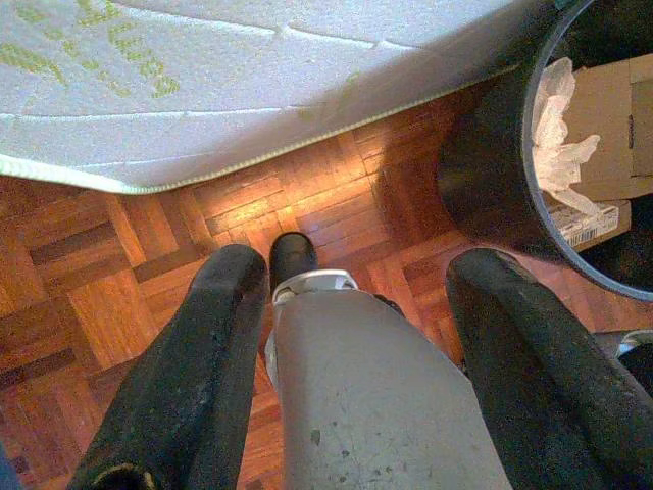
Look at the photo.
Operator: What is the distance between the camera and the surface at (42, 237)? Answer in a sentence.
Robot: The z-distance from the camera to the surface at (42, 237) is 0.571 m.
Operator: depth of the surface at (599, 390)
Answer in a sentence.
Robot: Measured from the camera, the surface at (599, 390) is 0.059 m away.
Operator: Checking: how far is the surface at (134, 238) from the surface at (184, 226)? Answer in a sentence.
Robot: Going straight from the surface at (134, 238) to the surface at (184, 226) covers 0.070 m.
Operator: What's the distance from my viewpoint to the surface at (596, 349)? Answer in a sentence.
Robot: The surface at (596, 349) sits 0.064 m from the camera.
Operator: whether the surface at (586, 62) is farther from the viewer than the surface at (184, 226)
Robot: No
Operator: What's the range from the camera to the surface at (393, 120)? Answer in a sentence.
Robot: The distance between the camera and the surface at (393, 120) comes out to 0.604 m.
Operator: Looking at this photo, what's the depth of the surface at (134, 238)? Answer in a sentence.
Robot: Measured from the camera, the surface at (134, 238) is 0.582 m away.
